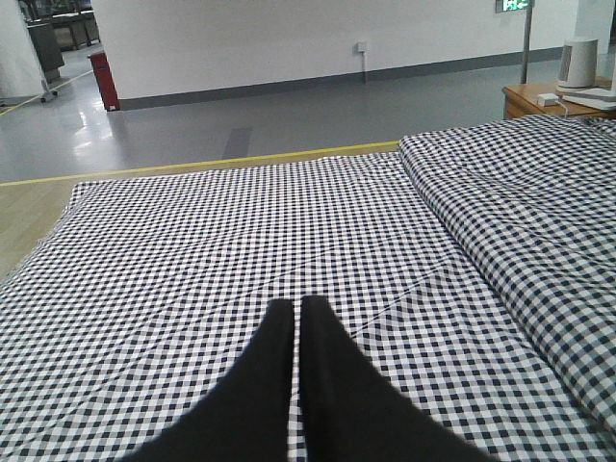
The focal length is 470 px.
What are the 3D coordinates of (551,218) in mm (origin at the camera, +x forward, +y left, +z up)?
(876, -464, -13)

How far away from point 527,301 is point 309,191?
68.2cm

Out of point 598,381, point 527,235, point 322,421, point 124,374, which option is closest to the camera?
point 322,421

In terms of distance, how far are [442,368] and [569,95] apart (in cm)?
144.0

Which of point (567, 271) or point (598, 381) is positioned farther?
point (567, 271)

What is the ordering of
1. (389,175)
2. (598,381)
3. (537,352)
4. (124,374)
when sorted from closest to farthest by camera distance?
(598,381) → (537,352) → (124,374) → (389,175)

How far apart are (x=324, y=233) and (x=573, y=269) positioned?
0.497 metres

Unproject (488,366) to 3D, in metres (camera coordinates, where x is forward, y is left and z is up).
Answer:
(0.681, -0.272, -0.221)

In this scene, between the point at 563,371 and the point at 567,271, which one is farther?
the point at 567,271

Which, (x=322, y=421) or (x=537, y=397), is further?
(x=537, y=397)

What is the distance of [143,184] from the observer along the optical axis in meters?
1.496

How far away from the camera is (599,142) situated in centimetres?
112.1

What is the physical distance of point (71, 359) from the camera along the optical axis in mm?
800

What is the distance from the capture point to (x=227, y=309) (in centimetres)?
87.2

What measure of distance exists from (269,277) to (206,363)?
23.8 cm

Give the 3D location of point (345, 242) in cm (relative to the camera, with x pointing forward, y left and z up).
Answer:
(103.4, -10.6, -6.9)

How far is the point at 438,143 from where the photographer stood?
4.316 feet

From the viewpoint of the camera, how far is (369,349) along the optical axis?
29.16 inches

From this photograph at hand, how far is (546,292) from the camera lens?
702mm

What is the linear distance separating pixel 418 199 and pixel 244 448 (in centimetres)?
114.5

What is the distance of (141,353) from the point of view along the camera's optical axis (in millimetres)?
794

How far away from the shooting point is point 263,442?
0.203 ft

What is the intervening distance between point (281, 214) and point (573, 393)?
735mm
